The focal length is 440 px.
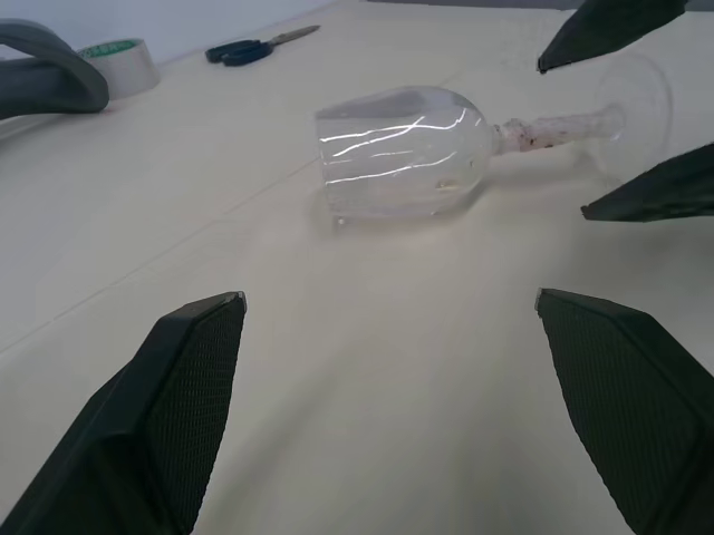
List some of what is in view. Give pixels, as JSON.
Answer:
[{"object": "wine glass", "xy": [407, 149]}]

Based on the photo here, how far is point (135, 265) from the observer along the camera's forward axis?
0.814ft

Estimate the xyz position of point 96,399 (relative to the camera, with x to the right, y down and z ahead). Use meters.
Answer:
(-0.037, 0.018, 0.062)

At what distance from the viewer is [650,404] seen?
0.07 m

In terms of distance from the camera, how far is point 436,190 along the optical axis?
0.23 meters

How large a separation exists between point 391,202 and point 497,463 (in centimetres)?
14.0

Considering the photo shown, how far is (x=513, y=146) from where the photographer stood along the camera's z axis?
23.4cm

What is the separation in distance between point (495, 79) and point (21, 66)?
0.44 meters

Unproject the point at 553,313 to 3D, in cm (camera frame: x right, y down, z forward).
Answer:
(4.3, 0.9, 9.7)

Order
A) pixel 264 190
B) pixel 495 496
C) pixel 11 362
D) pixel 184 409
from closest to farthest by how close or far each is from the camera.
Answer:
1. pixel 184 409
2. pixel 495 496
3. pixel 11 362
4. pixel 264 190

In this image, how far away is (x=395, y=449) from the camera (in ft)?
0.49

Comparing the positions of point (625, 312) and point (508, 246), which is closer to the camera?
point (625, 312)

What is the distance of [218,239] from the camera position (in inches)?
10.22

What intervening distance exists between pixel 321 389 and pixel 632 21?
188 mm

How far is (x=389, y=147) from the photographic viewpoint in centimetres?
21.6

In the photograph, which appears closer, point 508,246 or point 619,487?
point 619,487

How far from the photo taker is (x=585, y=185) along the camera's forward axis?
0.26m
